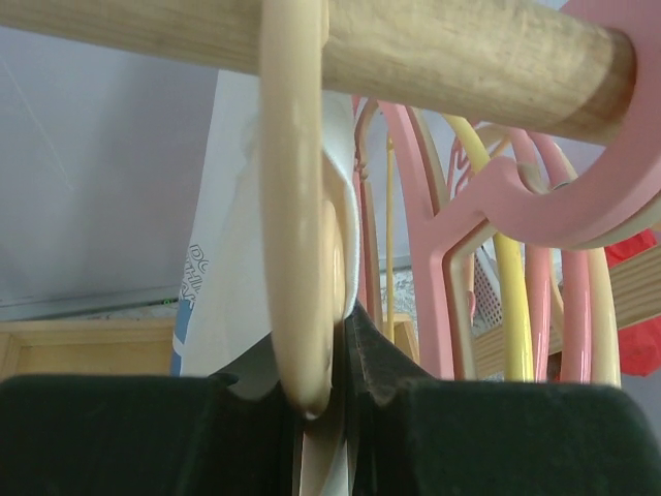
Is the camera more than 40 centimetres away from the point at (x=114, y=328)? Yes.
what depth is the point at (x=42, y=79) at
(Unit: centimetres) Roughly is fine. Looks like 30 centimetres.
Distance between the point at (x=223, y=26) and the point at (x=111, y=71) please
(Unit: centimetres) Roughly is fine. I'd say 30 centimetres.
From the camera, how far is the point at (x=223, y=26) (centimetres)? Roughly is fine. About 7 centimetres.
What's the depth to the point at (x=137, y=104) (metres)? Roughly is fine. The point at (x=137, y=104) sits about 0.34 metres away.
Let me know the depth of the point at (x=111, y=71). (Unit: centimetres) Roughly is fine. Looks like 31 centimetres.
